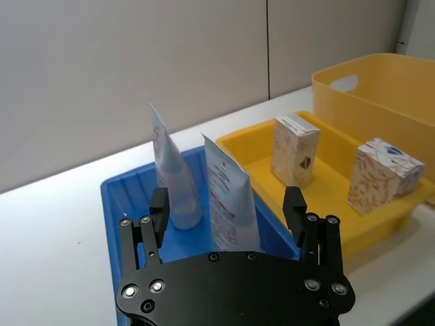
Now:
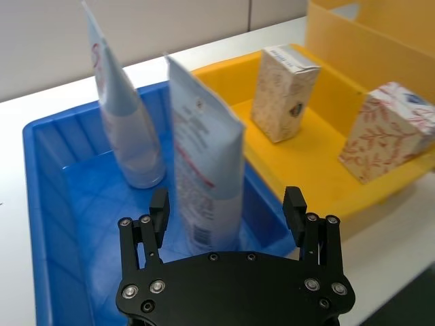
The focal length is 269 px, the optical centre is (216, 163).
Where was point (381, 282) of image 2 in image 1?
[388, 306]
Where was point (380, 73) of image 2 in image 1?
[374, 130]
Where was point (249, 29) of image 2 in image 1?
[269, 97]
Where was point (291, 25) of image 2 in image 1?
[306, 92]
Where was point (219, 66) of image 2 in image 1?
[242, 132]
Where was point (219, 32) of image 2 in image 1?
[244, 103]
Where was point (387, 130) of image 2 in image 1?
[375, 175]
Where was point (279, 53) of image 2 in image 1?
[287, 121]
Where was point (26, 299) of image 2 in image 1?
[100, 312]
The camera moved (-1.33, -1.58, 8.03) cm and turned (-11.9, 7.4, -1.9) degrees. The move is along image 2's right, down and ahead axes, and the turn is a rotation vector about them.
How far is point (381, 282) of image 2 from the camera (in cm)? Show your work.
Match in image 1: (388, 306)
Lens distortion: small
Without the rotation = (388, 306) rotated by (11.9, -7.4, 1.9) degrees = (328, 238)
Shift in x = 328 − 381 = -53 px
Pixels from centre = 328 − 216 = 112 px
Depth = (focal length × move right − pixels from centre × move ahead) ÷ shift = (269 × (-1.33) − 112 × 8.03) ÷ (-53) = (-357.77 − 899.36) ÷ (-53) = -1257.13 ÷ (-53) = 23.7 cm
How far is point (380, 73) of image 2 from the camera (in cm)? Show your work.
Match in image 1: (374, 130)
Lens distortion: small
Without the rotation = (374, 130) rotated by (11.9, -7.4, 1.9) degrees = (338, 80)
Shift in x = 338 − 380 = -42 px
Pixels from centre = 338 − 216 = 122 px
Depth = (focal length × move right − pixels from centre × move ahead) ÷ shift = (269 × (-1.33) − 122 × 8.03) ÷ (-42) = (-357.77 − 979.66) ÷ (-42) = -1337.43 ÷ (-42) = 31.8 cm
